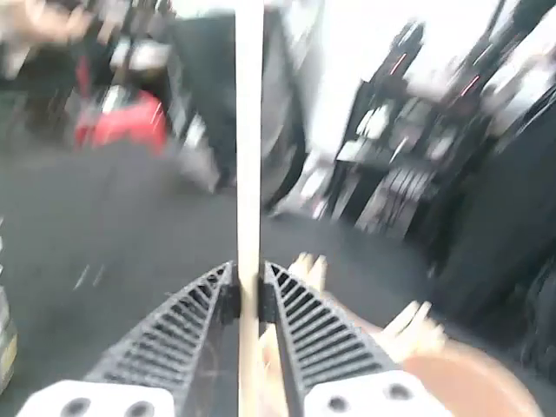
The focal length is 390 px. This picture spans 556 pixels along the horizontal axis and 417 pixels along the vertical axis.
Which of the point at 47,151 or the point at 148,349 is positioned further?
the point at 47,151

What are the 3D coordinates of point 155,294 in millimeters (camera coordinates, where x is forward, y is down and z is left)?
(439, 102, 131)

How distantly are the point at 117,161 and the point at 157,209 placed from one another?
15.1 centimetres

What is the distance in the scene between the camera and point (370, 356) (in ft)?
0.286

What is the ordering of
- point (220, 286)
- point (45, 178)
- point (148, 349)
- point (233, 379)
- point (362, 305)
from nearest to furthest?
point (148, 349) → point (220, 286) → point (233, 379) → point (362, 305) → point (45, 178)

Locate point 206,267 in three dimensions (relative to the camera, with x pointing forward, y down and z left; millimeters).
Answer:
(484, 79, 82)

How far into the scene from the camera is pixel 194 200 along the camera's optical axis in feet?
1.944

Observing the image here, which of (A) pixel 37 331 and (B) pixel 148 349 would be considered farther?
(A) pixel 37 331

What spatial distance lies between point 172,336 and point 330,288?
0.411 m

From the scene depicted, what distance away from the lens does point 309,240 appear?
560 mm

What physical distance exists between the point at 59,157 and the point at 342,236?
18.26 inches

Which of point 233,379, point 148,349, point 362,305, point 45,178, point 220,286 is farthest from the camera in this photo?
point 45,178

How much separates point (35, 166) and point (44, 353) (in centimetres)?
34.8

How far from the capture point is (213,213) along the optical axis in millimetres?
573

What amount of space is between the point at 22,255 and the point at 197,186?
0.254m

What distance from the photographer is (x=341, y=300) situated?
1.549ft

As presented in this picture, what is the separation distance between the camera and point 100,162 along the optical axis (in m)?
0.642

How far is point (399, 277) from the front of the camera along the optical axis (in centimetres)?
53.2

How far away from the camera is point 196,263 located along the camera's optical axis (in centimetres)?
48.6

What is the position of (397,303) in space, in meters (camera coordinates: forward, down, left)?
(0.483, 0.123, -0.152)

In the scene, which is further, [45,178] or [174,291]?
[45,178]

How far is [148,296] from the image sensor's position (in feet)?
1.427

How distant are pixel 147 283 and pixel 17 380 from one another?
0.149 metres
